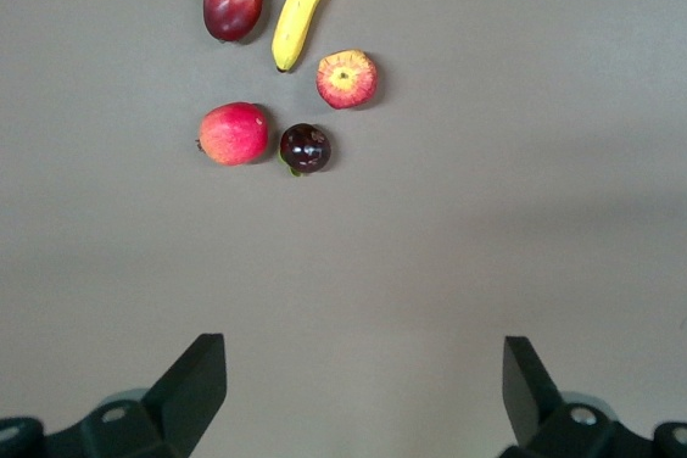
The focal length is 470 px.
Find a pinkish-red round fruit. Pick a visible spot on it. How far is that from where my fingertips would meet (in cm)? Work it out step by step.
Where the fingertips would meet: pixel (364, 360), depth: about 16.4 cm
Pinkish-red round fruit: pixel (234, 130), depth: about 54.1 cm
Ahead = object depth - fingertip depth = 54.1 - 16.4 = 37.7 cm
Right of the fingertips: about -17.2 cm
Down from the fingertips: about -12.1 cm
Total distance = sqrt(ahead^2 + right^2 + down^2) = sqrt(37.7^2 + (-17.2)^2 + (-12.1)^2) = 43.2 cm
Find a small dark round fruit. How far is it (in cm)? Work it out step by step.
Pixel: (305, 146)
Edges: (279, 148), (330, 148)
Size in the image = 330 - 279 = 51 px
Real size: about 6.0 cm
Distance from the camera = focal length * real size / size in the image = 470 * 6.0 / 51 = 55.3 cm
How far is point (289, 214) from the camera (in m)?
0.621
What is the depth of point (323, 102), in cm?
59.6
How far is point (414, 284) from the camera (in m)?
0.625
